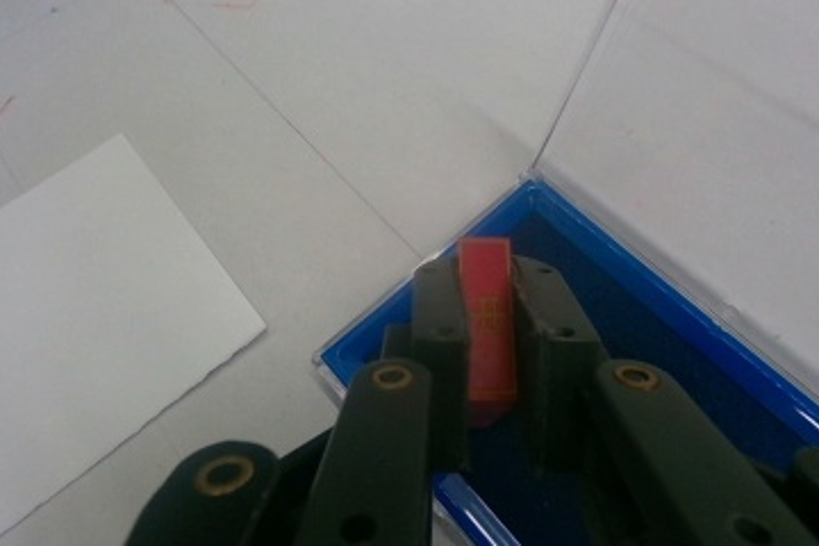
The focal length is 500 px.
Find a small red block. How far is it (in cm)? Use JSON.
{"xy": [487, 328], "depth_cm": 9.5}
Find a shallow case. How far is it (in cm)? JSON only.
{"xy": [651, 328], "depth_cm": 13.1}
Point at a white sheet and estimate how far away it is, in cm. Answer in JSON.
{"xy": [71, 308], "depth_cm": 16.1}
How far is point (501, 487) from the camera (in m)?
0.117
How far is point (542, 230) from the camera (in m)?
0.144
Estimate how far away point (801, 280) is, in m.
0.149
